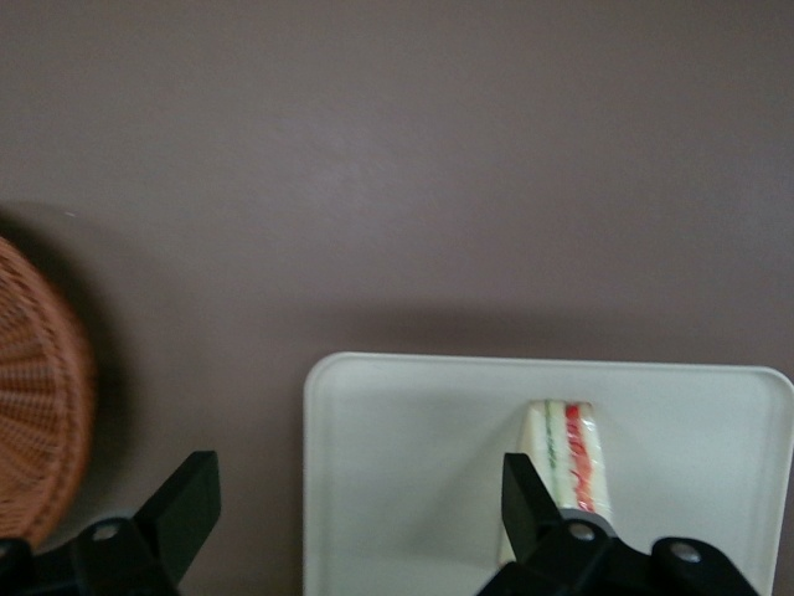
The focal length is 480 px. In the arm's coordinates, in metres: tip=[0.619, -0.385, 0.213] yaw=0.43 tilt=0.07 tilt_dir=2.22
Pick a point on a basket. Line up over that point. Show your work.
Basket: at (45, 396)
Spot straight below the gripper: (387, 345)
Offset right in the image ~ -0.261 m
Offset up in the image ~ -0.036 m
Image right, in the arm's axes = (cos(yaw), sin(yaw)) = (cos(0.43), sin(0.43)) = (0.909, 0.417)
Image up, in the arm's axes = (-sin(yaw), cos(yaw)) = (-0.417, 0.909)
Move = offset right * image right + offset up * image up = -0.261 * (0.909, 0.417) + (-0.036) * (-0.417, 0.909) = (-0.222, -0.142) m
Goal = tip + move = (0.619, -0.385) + (-0.222, -0.142) = (0.397, -0.527) m
Distance to move = sqrt((-0.222)**2 + (-0.142)**2) = 0.264 m
Lined up before moving (within 0.02 m)? 0.264 >= 0.02, so no
